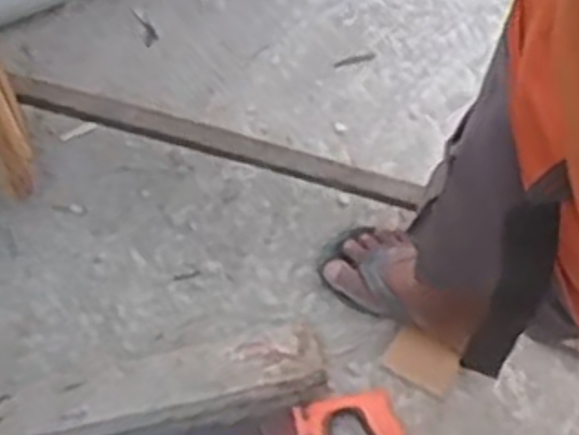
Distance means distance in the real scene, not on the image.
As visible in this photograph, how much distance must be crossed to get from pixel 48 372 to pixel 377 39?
0.56m

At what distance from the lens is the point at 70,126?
4.435 feet

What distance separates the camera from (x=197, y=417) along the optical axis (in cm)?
118.4

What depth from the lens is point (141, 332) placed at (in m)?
1.25

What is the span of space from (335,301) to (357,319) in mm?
33

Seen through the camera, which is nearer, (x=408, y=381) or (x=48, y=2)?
(x=408, y=381)

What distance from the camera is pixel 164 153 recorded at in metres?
1.30

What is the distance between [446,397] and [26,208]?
1.751ft

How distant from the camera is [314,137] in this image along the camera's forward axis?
1.33 metres

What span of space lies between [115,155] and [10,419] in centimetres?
33.2

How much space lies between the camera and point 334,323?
4.037 feet

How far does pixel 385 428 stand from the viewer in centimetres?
117.9

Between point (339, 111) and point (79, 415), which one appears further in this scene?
point (339, 111)

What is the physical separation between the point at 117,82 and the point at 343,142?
0.29 meters

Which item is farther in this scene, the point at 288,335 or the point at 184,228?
the point at 184,228

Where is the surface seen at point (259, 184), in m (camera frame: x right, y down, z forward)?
(-0.035, -0.038, 1.291)

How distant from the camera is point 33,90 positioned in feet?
4.17

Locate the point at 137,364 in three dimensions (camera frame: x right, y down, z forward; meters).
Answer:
(-0.164, 0.160, 1.203)

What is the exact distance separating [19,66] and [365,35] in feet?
1.41

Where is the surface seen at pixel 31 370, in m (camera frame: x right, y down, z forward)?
(-0.283, 0.169, 1.232)

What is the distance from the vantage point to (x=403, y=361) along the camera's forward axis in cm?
120.1
